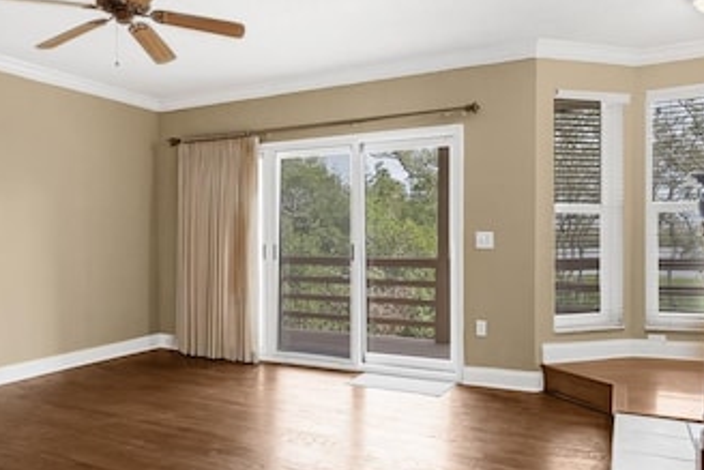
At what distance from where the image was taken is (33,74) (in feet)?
15.3

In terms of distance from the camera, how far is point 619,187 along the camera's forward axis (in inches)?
190

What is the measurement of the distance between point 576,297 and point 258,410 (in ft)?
8.83

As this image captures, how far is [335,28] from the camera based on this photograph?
4.06m

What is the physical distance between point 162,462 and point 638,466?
2.34 metres

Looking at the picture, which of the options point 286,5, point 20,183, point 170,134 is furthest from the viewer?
point 170,134

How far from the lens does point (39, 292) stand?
15.6ft

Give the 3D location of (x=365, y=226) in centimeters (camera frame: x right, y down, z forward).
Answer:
(10, -8, 519)

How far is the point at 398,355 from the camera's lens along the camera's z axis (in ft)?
17.0

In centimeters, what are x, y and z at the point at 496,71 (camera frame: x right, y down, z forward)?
(111, -128, 463)

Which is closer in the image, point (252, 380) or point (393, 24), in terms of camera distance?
point (393, 24)

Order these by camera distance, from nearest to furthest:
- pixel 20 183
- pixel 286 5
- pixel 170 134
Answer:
pixel 286 5
pixel 20 183
pixel 170 134

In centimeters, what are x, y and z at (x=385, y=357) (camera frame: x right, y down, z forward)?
(27, 109, 519)

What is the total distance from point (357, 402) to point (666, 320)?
8.36 ft

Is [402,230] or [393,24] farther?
[402,230]

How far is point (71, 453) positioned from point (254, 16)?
2901 mm

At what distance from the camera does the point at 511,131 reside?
4.59 meters

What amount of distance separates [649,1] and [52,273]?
4993mm

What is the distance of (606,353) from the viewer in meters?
4.74

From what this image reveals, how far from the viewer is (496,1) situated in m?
3.68

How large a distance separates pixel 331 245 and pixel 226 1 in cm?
249

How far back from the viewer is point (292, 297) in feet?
18.2

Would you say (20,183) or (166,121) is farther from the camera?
(166,121)
